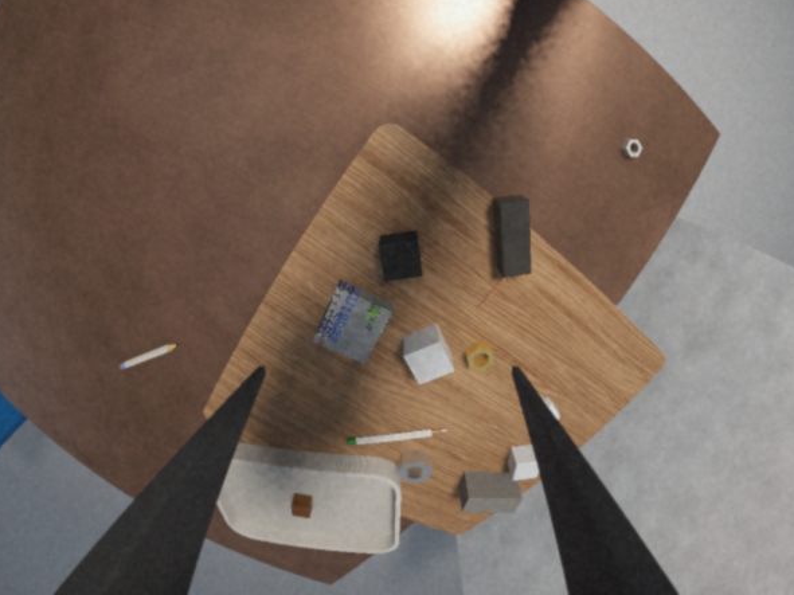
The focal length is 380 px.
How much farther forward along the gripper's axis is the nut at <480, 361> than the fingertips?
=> 21.8 cm
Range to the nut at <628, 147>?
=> 29.6 cm
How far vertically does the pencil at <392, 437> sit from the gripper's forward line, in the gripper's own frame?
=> down: 24.9 cm
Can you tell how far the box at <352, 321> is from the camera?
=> 33.8 cm
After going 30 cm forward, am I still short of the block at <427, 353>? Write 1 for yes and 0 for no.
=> 0
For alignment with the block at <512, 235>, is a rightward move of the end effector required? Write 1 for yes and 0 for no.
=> 1
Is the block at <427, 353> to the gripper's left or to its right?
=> right
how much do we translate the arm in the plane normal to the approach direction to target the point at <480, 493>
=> right: 9.3 cm / down: 32.6 cm
